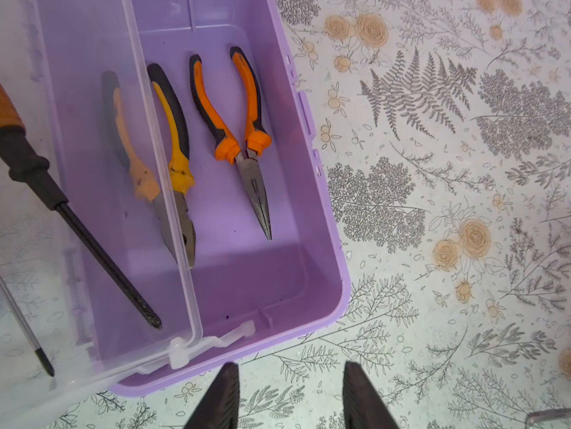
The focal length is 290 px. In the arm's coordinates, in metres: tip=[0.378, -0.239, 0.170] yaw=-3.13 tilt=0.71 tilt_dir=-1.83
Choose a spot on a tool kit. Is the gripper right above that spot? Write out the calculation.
Tool kit: pixel (257, 290)
Where the gripper would land: (255, 330)
Gap right in the picture ≈ 0.008 m
Gap up in the picture ≈ 0.021 m
Picture right, in the arm's axes = (cos(yaw), sin(yaw)) = (cos(-3.13), sin(-3.13)) = (-1.000, -0.012)
Picture up, in the arm's axes = (-sin(yaw), cos(yaw)) = (0.012, -1.000)
Move = gap right × picture right + gap up × picture up = 0.008 × (-1.000, -0.012) + 0.021 × (0.012, -1.000) = (-0.008, -0.021) m
Goal = tip + move = (0.378, -0.239) + (-0.008, -0.021) = (0.370, -0.260) m
Length of the move = √((-0.008)² + (-0.021)²) = 0.022 m
Lined up (within 0.02 m)? 0.022 ≥ 0.02, so no
